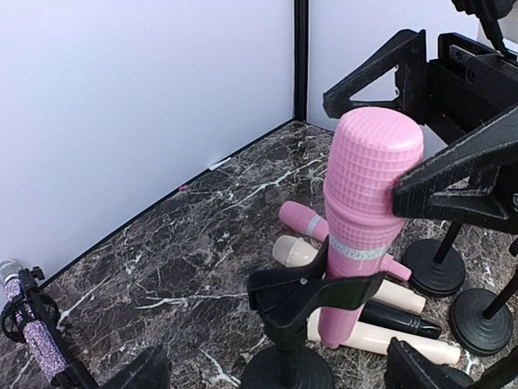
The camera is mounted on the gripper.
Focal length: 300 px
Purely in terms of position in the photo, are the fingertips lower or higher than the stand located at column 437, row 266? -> lower
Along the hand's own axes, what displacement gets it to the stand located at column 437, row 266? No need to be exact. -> 25 centimetres to the right / 16 centimetres down / 27 centimetres forward
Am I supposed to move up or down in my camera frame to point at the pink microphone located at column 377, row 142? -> up
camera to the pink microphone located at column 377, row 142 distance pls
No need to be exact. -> 11 centimetres
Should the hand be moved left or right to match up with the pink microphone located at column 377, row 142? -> right
